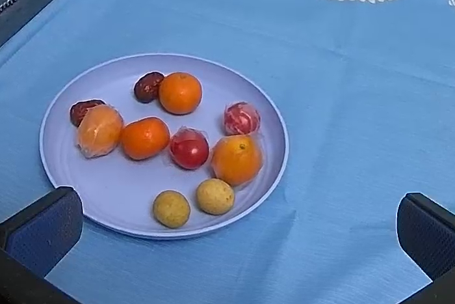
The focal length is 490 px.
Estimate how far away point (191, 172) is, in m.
0.38
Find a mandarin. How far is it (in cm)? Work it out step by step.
Pixel: (145, 138)
Endpoints: (121, 147), (169, 130)
Size in pixels = √((169 − 121)² + (147 − 130)²) = 51 px
True size ≈ 4.1 cm
Depth = focal length × true size ÷ size in pixels = 490 × 4.1 ÷ 51 = 39.4 cm
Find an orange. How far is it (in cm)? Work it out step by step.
Pixel: (236, 159)
Endpoints: (210, 161), (262, 161)
Size in pixels = 262 − 210 = 52 px
True size ≈ 3.9 cm
Depth = focal length × true size ÷ size in pixels = 490 × 3.9 ÷ 52 = 36.8 cm
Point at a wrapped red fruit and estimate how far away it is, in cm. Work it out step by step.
Pixel: (190, 150)
Endpoints: (184, 169), (193, 129)
Size in pixels = √((193 − 184)² + (169 − 129)²) = 41 px
True size ≈ 3.2 cm
Depth = focal length × true size ÷ size in pixels = 490 × 3.2 ÷ 41 = 38.2 cm
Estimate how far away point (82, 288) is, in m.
0.29
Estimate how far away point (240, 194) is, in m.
0.36
